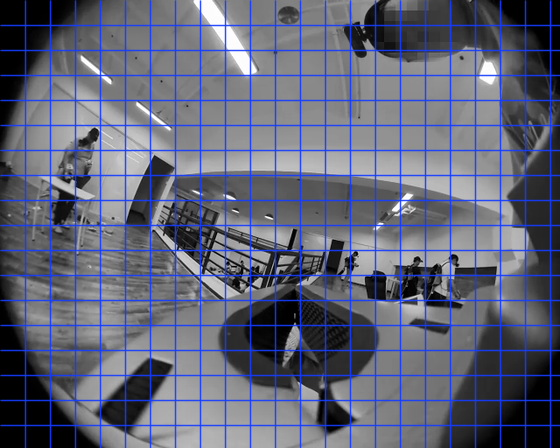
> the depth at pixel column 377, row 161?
About 4.9 feet.
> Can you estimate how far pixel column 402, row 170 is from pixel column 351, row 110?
About 4.3 feet.
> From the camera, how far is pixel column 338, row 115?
About 6.2 feet.
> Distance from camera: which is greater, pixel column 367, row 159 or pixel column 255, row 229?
Pixel column 255, row 229.
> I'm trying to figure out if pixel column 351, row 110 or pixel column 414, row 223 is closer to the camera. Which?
Pixel column 351, row 110.
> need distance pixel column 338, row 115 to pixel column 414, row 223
About 15.9 feet.
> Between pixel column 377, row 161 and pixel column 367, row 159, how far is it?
About 0.5 feet.
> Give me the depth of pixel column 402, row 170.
About 4.4 feet.
